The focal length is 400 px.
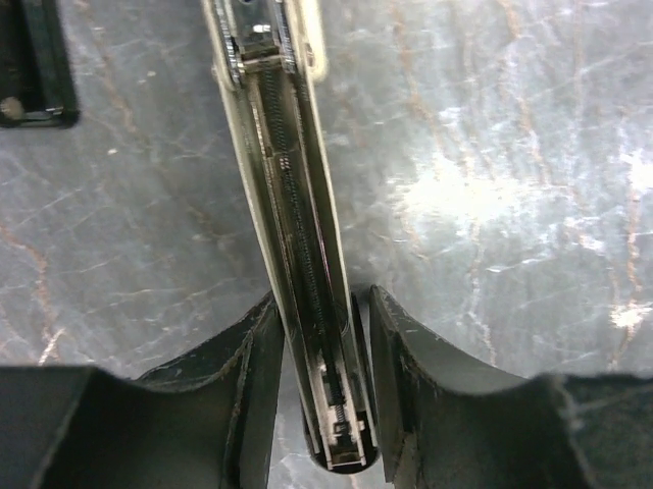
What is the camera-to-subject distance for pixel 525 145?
134 millimetres

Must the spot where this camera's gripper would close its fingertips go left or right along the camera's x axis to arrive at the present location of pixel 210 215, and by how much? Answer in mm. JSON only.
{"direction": "left", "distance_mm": 41}

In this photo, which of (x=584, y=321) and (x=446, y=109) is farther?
(x=584, y=321)

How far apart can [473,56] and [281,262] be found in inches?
3.47

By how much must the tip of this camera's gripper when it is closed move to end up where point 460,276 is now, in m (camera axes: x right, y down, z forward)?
(0.050, -0.008, 0.001)

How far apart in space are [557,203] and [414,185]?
0.171ft

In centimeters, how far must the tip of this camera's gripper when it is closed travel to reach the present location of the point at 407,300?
3.1

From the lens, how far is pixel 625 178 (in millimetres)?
139

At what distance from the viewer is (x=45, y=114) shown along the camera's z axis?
0.122 metres

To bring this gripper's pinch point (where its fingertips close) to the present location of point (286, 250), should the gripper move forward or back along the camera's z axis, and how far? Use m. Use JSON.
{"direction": "back", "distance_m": 0.029}

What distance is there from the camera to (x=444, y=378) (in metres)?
0.067

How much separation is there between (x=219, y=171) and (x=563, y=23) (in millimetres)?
119

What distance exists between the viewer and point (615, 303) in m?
0.156

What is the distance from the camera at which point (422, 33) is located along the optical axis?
122mm

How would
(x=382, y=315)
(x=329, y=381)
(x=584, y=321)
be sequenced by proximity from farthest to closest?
(x=584, y=321), (x=329, y=381), (x=382, y=315)

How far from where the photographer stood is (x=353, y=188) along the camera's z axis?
5.45 inches

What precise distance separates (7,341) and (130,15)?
133 millimetres

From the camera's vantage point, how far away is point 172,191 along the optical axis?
5.43 inches

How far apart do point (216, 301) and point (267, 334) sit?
0.056 metres

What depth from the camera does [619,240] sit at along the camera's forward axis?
0.481 feet

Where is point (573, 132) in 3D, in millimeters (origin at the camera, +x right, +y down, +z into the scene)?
(81, -38, 133)

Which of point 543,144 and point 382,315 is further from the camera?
point 543,144

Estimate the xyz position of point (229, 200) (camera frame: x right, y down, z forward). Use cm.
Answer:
(-3.6, -1.6, 13.9)

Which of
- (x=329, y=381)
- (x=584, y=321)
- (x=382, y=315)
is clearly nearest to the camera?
(x=382, y=315)

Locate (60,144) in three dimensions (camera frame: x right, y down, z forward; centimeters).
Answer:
(-9.1, -3.4, 13.2)

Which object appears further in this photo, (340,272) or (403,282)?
(403,282)

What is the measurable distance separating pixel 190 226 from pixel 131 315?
1.77 inches
